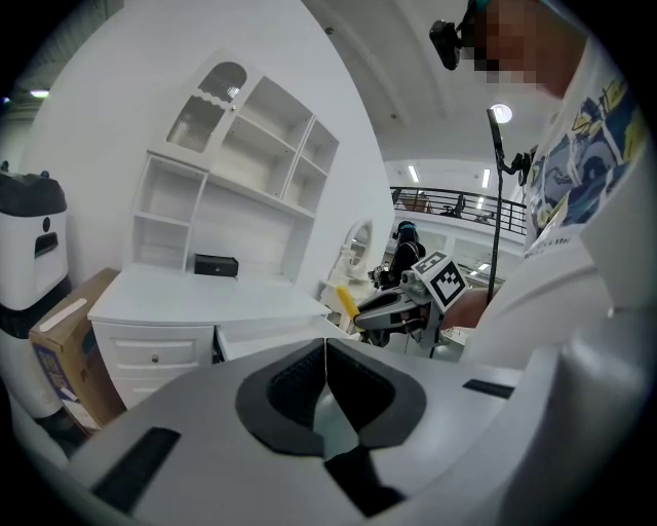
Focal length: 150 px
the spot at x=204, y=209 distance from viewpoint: 72 cm
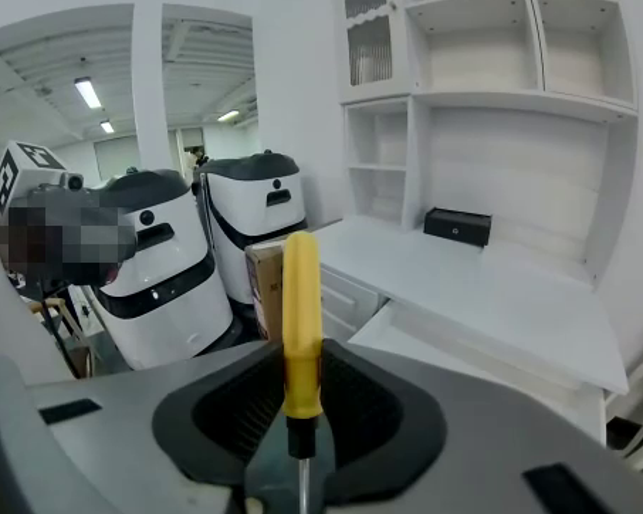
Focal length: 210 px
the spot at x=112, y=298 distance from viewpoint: 57 cm
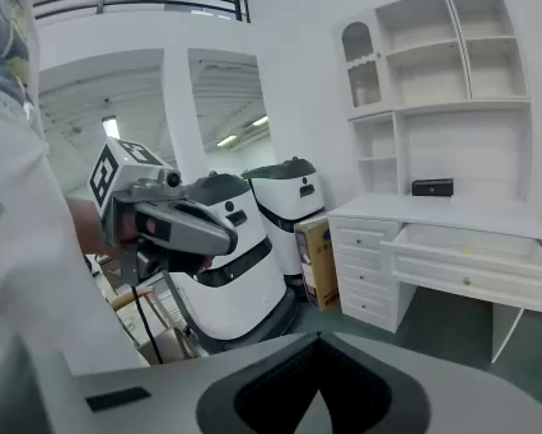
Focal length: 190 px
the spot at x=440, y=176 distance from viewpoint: 86 cm
